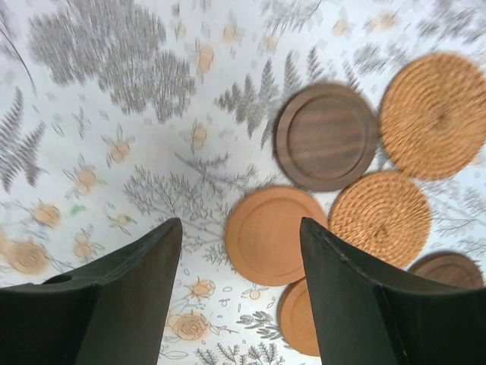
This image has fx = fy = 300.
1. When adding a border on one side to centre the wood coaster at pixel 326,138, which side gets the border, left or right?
right
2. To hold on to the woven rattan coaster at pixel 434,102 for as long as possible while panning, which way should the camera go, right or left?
right
